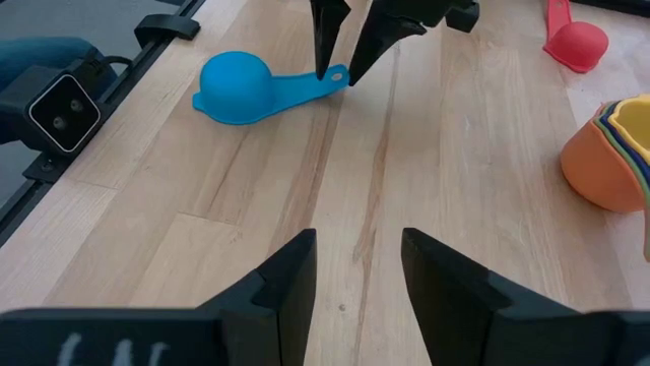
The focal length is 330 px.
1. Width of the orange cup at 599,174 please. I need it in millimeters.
around 43 millimeters
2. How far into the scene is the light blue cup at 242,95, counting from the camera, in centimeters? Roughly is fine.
around 26 centimeters
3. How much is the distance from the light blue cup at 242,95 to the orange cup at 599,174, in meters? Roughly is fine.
around 0.28 meters
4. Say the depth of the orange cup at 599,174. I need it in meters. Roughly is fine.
around 0.25 meters
